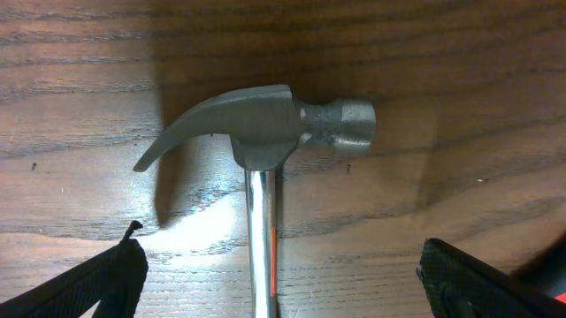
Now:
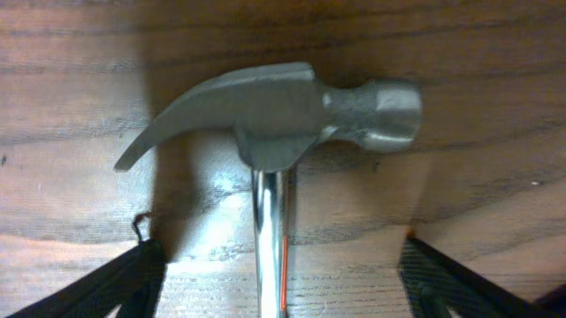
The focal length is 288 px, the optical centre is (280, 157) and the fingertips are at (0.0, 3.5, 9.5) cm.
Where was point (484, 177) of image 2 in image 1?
[438, 176]
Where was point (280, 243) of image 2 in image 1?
[270, 235]
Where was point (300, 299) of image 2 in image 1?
[289, 289]
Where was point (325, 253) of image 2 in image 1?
[310, 245]
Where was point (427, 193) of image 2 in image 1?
[392, 190]
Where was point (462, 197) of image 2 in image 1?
[421, 193]
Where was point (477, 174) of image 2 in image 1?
[433, 174]
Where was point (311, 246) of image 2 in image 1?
[297, 239]
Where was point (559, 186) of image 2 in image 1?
[500, 183]
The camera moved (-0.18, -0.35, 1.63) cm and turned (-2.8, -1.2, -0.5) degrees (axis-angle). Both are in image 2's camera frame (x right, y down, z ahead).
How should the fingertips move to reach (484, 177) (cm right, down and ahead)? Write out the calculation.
Same point in image 1: (438, 176)
Lens distortion: small
Without the rotation = (438, 176) rotated by (2.8, 1.2, 0.5) degrees = (445, 163)
Disparity in x = 445 − 484 = -39 px
Pixels from centre = 445 − 280 = 165 px
Depth = (focal length × move right − pixels from centre × move ahead) / disparity = (288 × (-0.18) − 165 × 1.63) / (-39) = (-51.84 − 268.95) / (-39) = -320.79 / (-39) = 8.2 cm
Right of the camera = (x − centre x) × depth / focal length = (484 − 280) × 8.2 / 288 = 5.8 cm
Down from the camera = (y − centre y) × depth / focal length = (177 − 157) × 8.2 / 288 = 0.6 cm
Offset = (right, down, depth) − fingertips = (5.8, 0.6, 8.2) − (0.0, 3.5, 9.5) = (5.8, -2.9, -1.3) cm
If I closed now, would that point be between the fingertips? no
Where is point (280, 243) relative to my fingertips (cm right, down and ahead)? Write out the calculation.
Same point in image 1: (270, 235)
Lens distortion: small
Without the rotation = (270, 235) rotated by (2.8, 1.2, 0.5) degrees = (276, 220)
Disparity in y = 220 − 243 = -23 px
Pixels from centre = 220 − 157 = 63 px
Depth = (focal length × move down − pixels from centre × move ahead) / disparity = (288 × (-0.35) − 63 × 1.63) / (-23) = (-100.8 − 102.69) / (-23) = -203.49 / (-23) = 8.8 cm
Right of the camera = (x − centre x) × depth / focal length = (280 − 280) × 8.8 / 288 = 0.0 cm
Down from the camera = (y − centre y) × depth / focal length = (243 − 157) × 8.8 / 288 = 2.6 cm
Offset = (right, down, depth) − fingertips = (0.0, 2.6, 8.8) − (0.0, 3.5, 9.5) = (0.0, -0.9, -0.7) cm
If I closed now, would that point be between the fingertips? maybe
